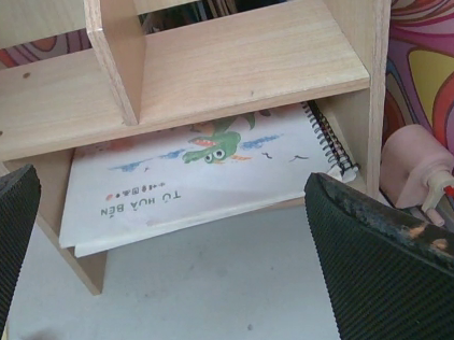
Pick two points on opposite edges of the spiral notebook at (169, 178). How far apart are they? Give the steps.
True size ≈ 29.0 cm
Endpoints: (65, 206), (334, 134)
Size in pixels = √((334 - 65)² + (206 - 134)²) = 278 px
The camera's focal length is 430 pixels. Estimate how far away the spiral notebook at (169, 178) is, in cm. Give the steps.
Depth = focal length · true size / size in pixels = 430 · 29.0 / 278 = 44.9 cm
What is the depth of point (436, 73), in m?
0.457
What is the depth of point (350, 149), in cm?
42.1
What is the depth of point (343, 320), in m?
0.117
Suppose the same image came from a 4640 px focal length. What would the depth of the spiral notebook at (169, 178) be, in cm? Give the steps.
Depth = focal length · true size / size in pixels = 4640 · 29.0 / 278 = 484.0 cm
